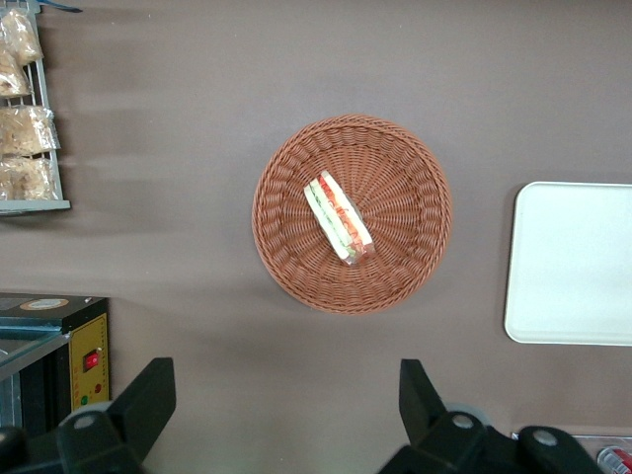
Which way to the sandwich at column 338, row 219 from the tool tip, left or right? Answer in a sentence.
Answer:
I'd say right.
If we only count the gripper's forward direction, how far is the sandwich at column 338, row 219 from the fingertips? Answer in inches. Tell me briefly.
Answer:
Around 14.5 inches to go.
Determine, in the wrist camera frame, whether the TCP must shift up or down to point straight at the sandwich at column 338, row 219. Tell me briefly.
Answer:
In the picture, up.
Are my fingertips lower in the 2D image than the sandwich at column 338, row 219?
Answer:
Yes.
